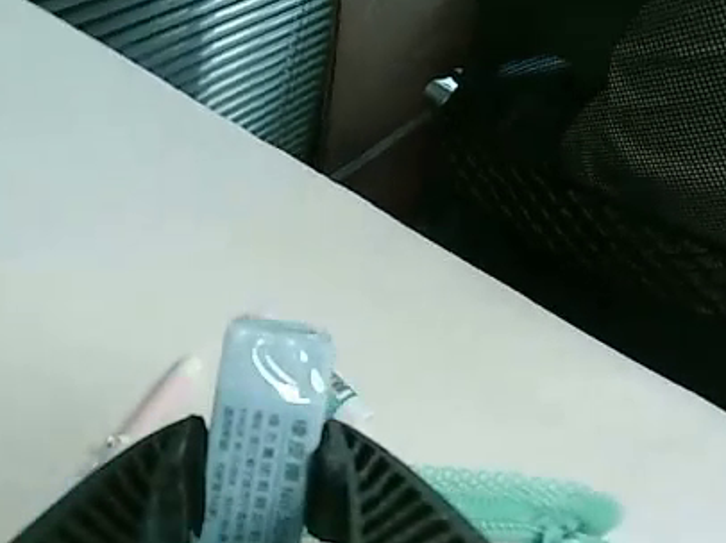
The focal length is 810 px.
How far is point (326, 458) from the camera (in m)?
0.126
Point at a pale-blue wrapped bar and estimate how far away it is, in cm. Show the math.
Position in the image: (270, 367)
Edge pixels: (204, 520), (301, 536)
Apparent size = √((301 − 204)² + (536 − 520)²) = 98 px
Physical size ≈ 1.6 cm
Depth = focal length × physical size ÷ apparent size = 810 × 1.6 ÷ 98 = 13.2 cm
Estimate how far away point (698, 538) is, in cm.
34.7
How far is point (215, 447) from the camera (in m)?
0.134
